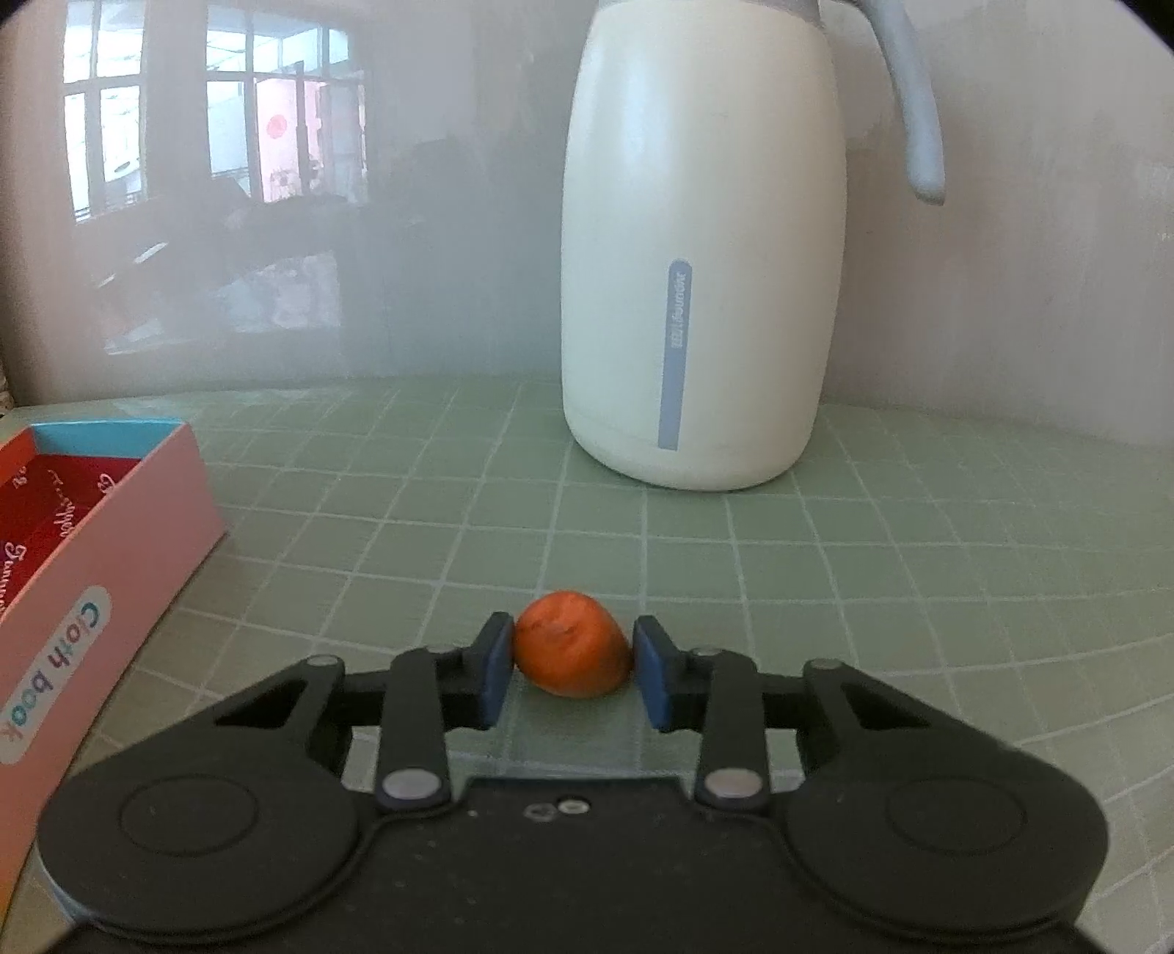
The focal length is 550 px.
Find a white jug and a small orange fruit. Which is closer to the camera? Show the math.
White jug: at (705, 250), depth ≈ 18.0 cm
Small orange fruit: at (571, 644), depth ≈ 14.4 cm
Compare the depths: 14.4 < 18.0
Closer: small orange fruit
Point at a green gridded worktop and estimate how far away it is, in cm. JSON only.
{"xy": [844, 558], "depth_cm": 20.1}
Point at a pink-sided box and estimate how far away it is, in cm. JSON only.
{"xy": [111, 573], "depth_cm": 14.3}
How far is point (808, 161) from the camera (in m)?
0.164
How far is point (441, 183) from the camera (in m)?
0.291
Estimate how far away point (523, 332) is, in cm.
33.9
